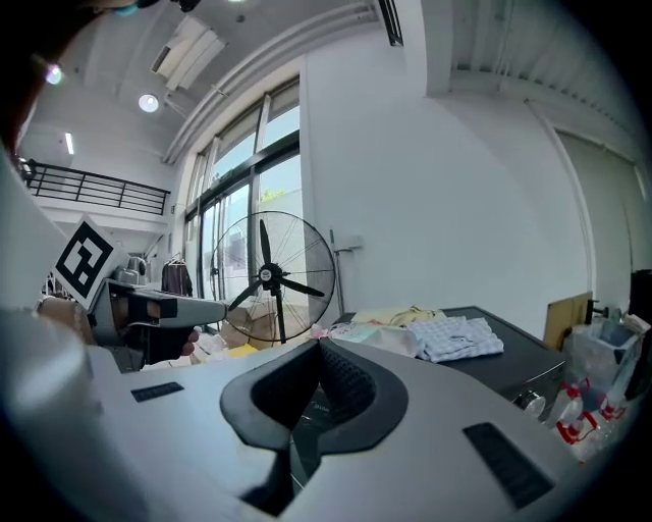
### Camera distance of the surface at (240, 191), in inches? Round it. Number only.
77

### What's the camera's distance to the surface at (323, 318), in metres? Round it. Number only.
1.01

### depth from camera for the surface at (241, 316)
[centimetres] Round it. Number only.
109

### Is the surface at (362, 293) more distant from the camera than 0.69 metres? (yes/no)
yes

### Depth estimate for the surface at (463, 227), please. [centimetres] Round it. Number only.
69

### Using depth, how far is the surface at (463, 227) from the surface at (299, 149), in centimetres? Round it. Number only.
176

